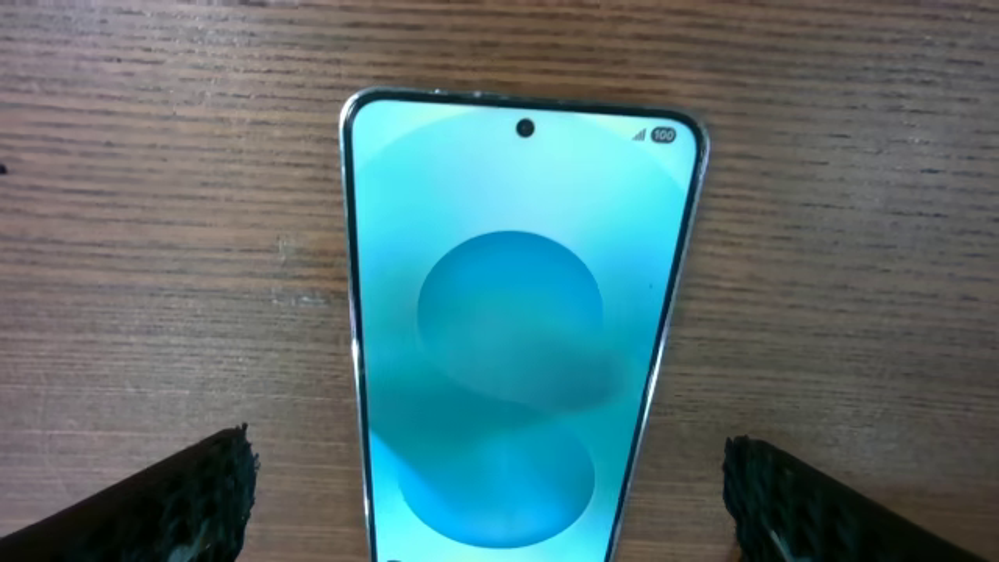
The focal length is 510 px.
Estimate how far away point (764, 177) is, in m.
0.110
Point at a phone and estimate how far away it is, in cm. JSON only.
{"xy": [522, 197], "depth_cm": 10.3}
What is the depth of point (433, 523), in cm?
14.5
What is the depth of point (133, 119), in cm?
10.4
